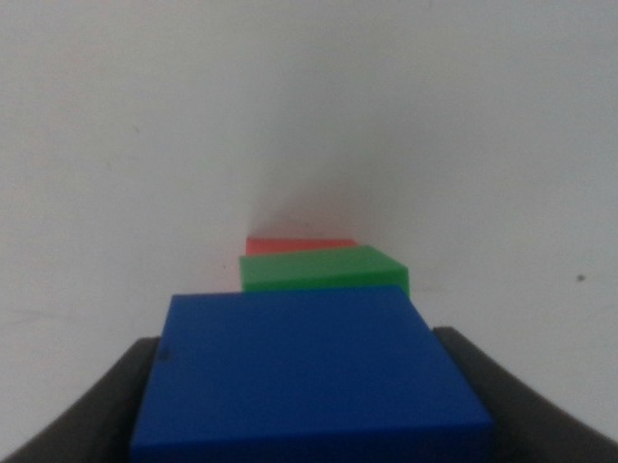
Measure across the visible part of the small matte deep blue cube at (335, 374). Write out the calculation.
Actual span: about 5.4 cm
Opposite edges: (151, 374), (460, 374)
Span in the image = 460 - 151 = 309 px
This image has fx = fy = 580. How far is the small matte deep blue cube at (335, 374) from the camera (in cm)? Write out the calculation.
Distance from the camera = focal length * actual span / span in the image = 580 * 5.4 / 309 = 10.1 cm
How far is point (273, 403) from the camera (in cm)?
9.4
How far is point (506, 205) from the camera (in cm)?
27.3
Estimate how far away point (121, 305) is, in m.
0.26
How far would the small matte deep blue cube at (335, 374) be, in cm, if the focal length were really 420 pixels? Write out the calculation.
Distance from the camera = focal length * actual span / span in the image = 420 * 5.4 / 309 = 7.3 cm
